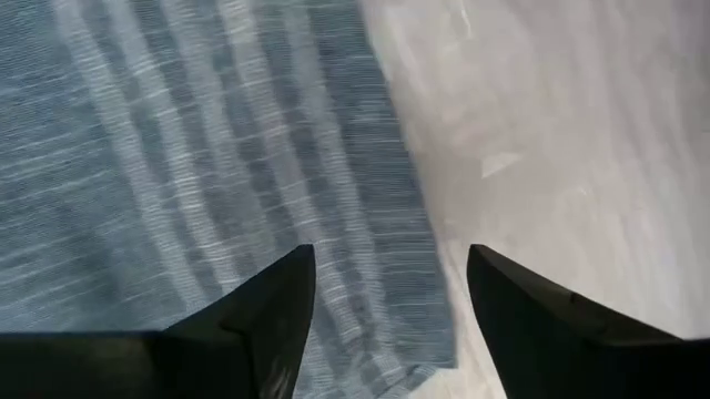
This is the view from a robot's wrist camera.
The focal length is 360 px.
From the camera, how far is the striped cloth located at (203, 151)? 12.1 centimeters
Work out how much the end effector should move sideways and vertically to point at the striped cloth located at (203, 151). left by 6.2 centimeters, up by 2.9 centimeters
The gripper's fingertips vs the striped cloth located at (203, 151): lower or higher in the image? lower
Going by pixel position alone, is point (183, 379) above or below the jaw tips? below
